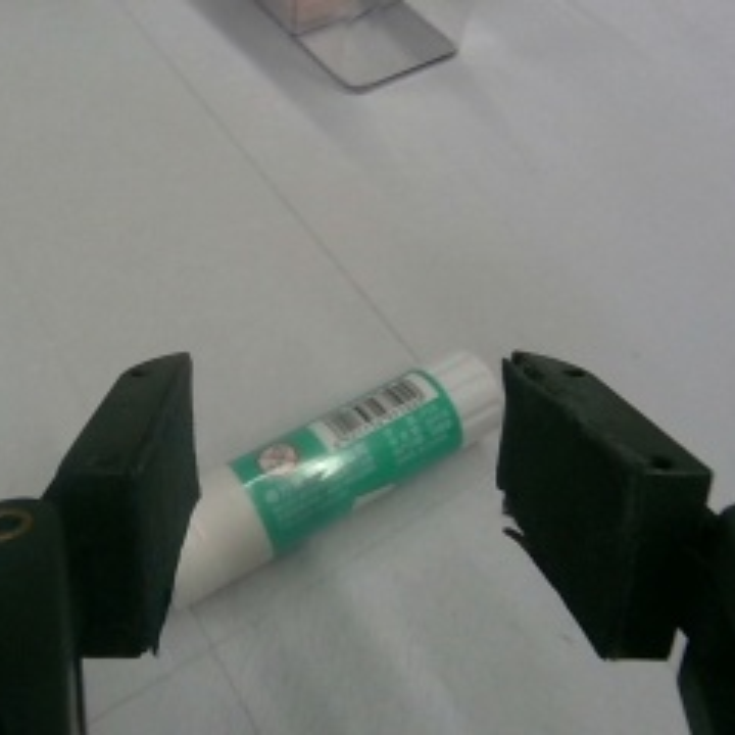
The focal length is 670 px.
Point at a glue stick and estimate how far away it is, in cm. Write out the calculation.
Pixel: (316, 473)
Opposite edges: (301, 426), (347, 512)
Size in the image = sqrt((347 - 301)**2 + (512 - 426)**2) = 98 px
True size ~ 2.4 cm
Depth = focal length * true size / size in the image = 670 * 2.4 / 98 = 16.4 cm
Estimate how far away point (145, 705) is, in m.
0.153
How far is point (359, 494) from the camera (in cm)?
16.2
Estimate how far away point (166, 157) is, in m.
0.243
